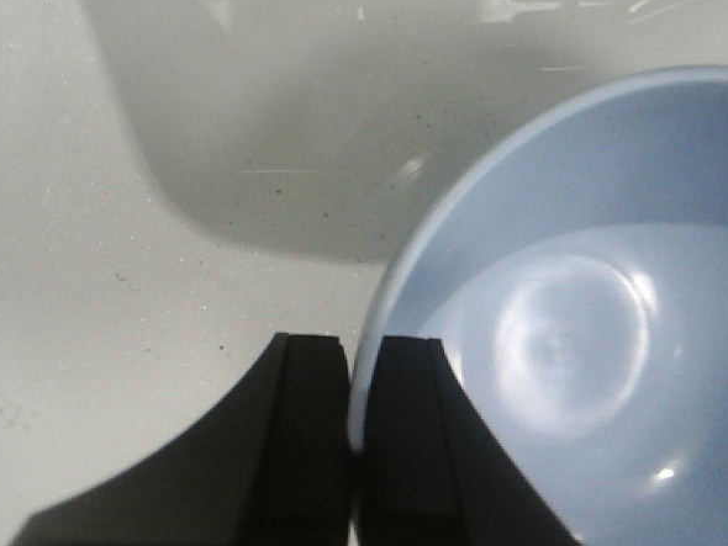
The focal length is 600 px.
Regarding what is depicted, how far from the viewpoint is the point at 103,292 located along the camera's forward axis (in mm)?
166

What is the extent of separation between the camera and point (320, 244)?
16.9cm

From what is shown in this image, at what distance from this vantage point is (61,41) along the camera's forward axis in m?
0.16

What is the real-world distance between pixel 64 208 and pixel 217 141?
45 mm

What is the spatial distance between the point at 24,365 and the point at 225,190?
7.2cm

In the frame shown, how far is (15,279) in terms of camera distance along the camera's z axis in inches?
6.44

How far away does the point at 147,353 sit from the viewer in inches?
6.65

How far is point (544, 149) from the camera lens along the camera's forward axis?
0.12 m

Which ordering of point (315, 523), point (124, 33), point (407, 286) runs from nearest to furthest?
point (315, 523)
point (407, 286)
point (124, 33)

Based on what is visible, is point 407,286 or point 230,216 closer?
point 407,286

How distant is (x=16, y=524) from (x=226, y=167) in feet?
0.38

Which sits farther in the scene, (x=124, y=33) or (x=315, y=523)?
(x=124, y=33)

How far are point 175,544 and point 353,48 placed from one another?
0.14 metres

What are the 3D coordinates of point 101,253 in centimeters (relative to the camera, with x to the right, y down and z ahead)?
(-7.1, -0.5, 16.5)

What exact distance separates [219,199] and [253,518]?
0.364 feet

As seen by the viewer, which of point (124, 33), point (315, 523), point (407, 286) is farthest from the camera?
point (124, 33)

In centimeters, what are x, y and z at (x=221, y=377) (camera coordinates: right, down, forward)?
(-4.0, 2.9, 17.1)

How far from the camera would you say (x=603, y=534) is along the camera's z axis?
159 millimetres

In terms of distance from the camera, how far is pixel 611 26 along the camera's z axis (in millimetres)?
166

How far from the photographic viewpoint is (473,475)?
79 millimetres

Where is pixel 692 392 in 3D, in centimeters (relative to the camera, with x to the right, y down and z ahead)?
(8.7, 3.2, 16.4)

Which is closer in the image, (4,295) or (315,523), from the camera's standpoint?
(315,523)

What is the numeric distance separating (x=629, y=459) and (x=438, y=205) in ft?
0.32
